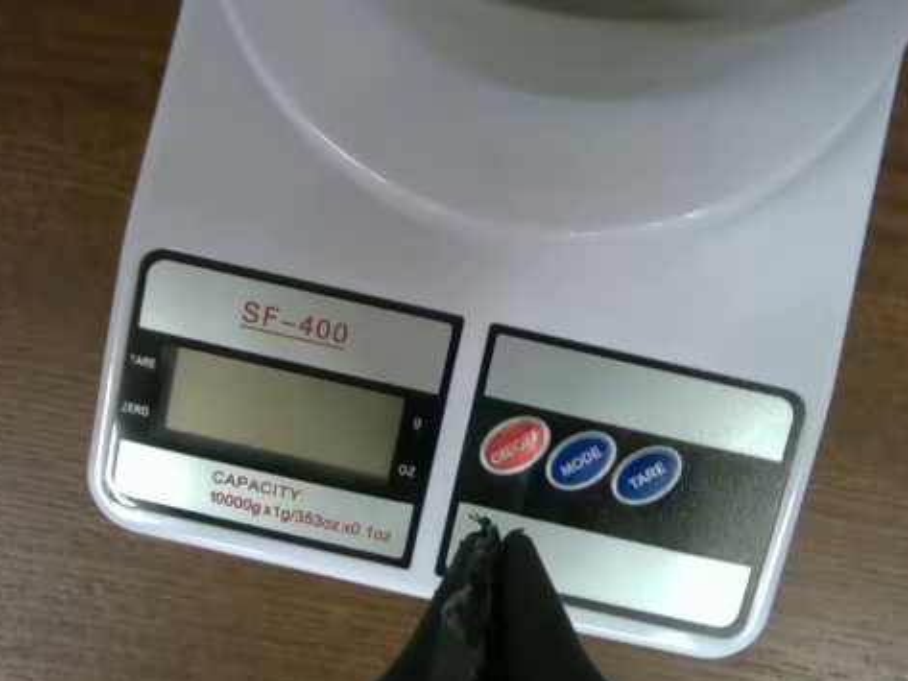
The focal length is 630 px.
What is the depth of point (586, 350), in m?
0.131
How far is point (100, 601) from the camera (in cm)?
14.9
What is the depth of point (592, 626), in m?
0.136
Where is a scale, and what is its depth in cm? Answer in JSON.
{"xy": [498, 217], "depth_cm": 11.8}
